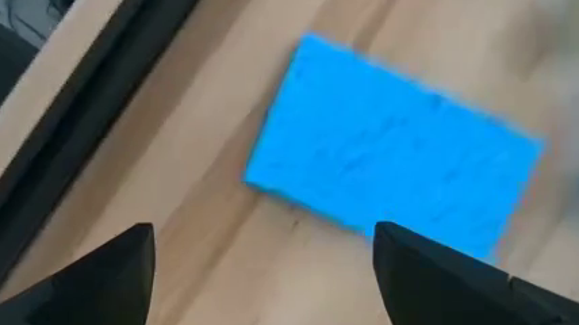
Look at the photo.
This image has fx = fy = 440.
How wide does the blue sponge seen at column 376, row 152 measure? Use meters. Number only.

0.060

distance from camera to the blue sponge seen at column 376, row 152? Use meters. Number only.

0.168

